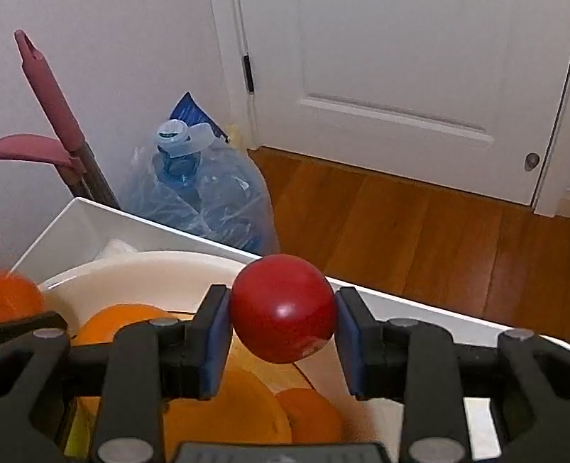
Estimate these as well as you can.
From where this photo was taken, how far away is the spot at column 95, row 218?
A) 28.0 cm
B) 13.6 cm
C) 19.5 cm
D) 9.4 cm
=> A) 28.0 cm
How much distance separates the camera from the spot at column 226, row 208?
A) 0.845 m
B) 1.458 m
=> A) 0.845 m
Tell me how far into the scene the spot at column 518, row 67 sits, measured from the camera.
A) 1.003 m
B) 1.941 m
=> A) 1.003 m
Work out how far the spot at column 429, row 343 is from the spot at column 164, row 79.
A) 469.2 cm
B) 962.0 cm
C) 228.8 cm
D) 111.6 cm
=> D) 111.6 cm
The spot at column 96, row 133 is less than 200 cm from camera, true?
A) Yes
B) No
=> A) Yes
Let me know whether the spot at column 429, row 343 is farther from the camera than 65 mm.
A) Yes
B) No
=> A) Yes
